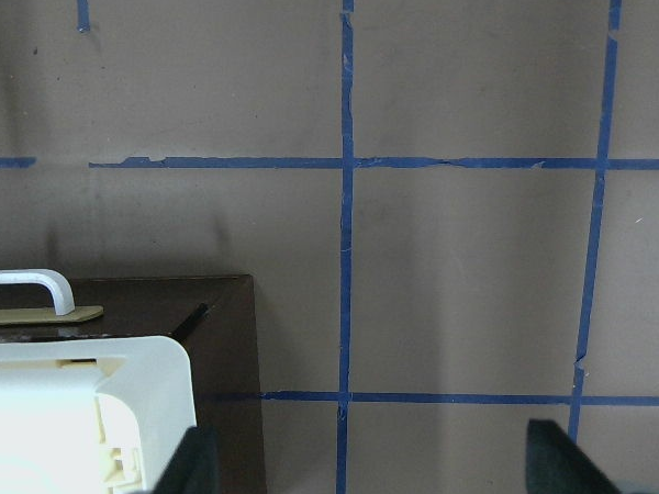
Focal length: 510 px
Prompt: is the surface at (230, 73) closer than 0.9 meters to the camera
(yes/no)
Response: yes

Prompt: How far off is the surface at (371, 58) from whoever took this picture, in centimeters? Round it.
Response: approx. 47 centimeters

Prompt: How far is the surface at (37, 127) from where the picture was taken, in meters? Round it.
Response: approx. 0.49 meters

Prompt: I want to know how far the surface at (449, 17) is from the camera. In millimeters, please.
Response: approx. 457 millimeters

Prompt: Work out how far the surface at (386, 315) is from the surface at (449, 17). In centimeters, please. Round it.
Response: approx. 29 centimeters

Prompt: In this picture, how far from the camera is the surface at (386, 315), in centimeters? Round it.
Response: approx. 51 centimeters

